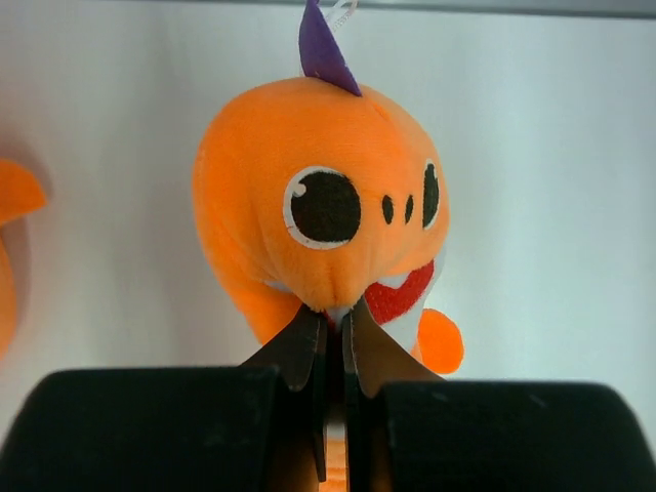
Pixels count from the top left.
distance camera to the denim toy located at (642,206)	Not in this picture.
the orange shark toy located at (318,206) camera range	4.2 inches.
